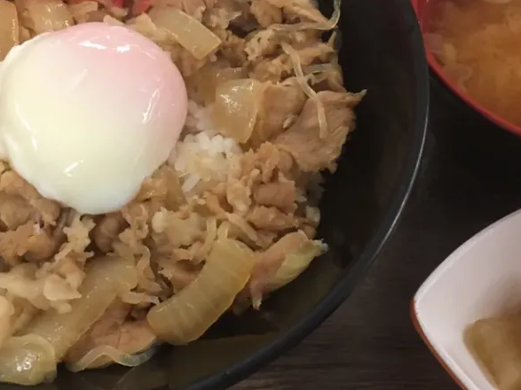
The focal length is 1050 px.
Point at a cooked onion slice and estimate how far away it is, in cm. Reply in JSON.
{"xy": [62, 326], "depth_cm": 27.6}
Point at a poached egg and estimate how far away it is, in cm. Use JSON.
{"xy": [86, 114], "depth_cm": 28.9}
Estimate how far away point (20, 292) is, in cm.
27.6
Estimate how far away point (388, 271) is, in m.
0.317
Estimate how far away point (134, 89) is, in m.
0.292
